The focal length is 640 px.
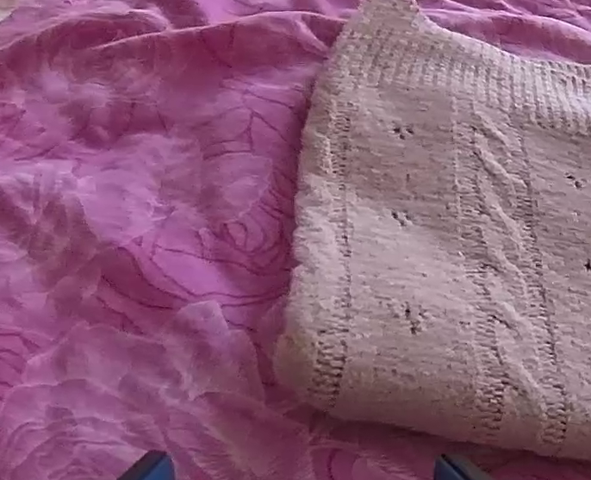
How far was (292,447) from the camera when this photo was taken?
182mm

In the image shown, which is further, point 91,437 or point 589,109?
point 589,109

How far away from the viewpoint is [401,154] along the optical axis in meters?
0.26

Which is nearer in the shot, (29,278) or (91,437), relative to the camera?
(91,437)

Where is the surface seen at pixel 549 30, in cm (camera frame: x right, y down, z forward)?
(15.5, -13.3, 36.1)

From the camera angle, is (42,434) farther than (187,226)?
No

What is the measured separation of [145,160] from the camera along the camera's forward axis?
0.904ft

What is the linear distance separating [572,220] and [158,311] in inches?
6.44

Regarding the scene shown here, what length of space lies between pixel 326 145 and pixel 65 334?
0.409 feet

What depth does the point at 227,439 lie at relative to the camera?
0.18m

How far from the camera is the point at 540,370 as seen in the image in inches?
7.48

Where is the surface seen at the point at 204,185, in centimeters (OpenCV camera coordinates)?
(-3.6, -2.2, 25.6)

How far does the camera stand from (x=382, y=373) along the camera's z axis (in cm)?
17.9

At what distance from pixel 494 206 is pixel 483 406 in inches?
3.49

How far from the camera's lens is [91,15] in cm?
32.3

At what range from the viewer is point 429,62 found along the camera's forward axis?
0.978 feet

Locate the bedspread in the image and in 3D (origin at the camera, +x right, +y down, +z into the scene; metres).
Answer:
(37, 209), at (-0.105, -0.014, 0.247)

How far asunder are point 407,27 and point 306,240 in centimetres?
15.5
